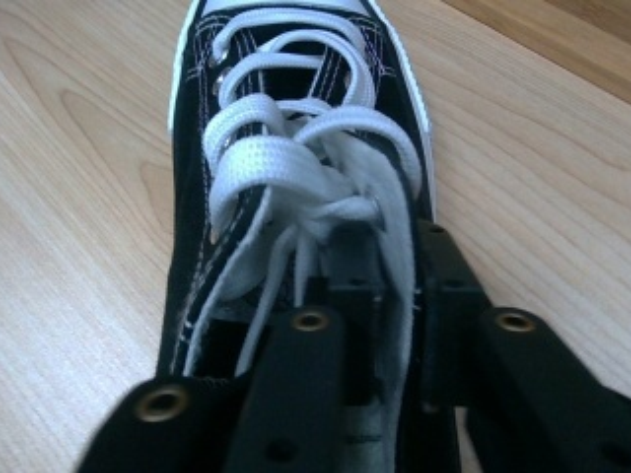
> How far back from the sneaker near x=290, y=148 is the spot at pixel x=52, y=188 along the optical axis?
That's about 3.5 inches.
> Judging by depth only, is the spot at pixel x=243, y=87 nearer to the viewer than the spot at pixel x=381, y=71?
yep
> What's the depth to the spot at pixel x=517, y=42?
7.6 inches from the camera.
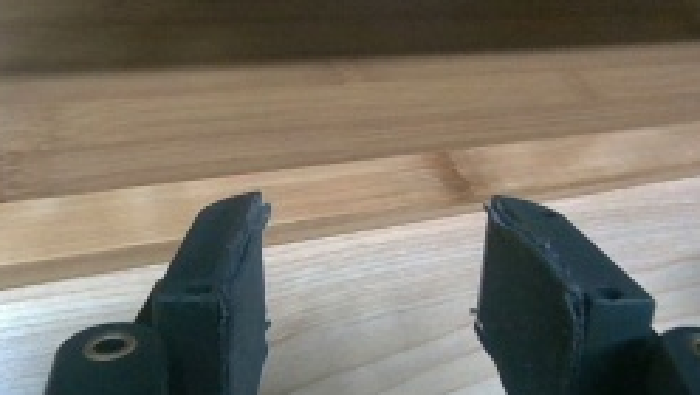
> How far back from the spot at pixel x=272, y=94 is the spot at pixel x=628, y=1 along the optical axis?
That's about 4.6 inches.
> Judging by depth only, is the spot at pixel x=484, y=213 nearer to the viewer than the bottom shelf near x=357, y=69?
yep
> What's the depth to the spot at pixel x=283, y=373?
5.9 inches from the camera.
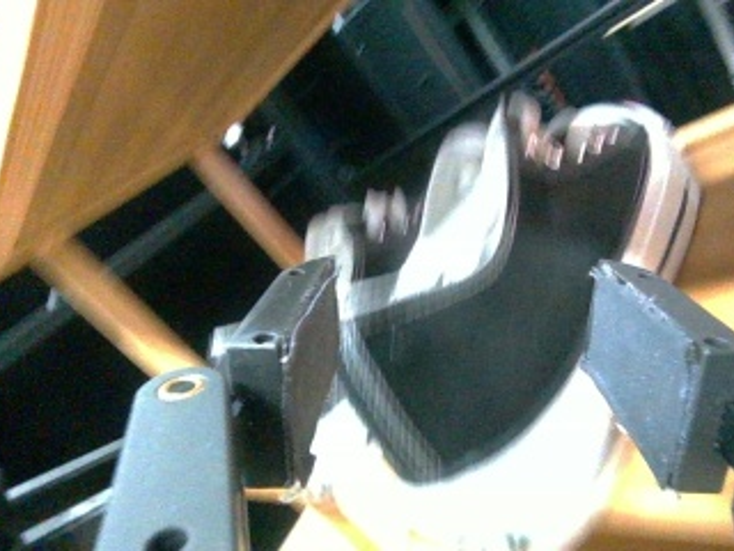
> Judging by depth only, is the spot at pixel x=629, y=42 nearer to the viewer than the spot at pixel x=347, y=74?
yep
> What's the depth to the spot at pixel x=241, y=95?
14.1 inches from the camera.
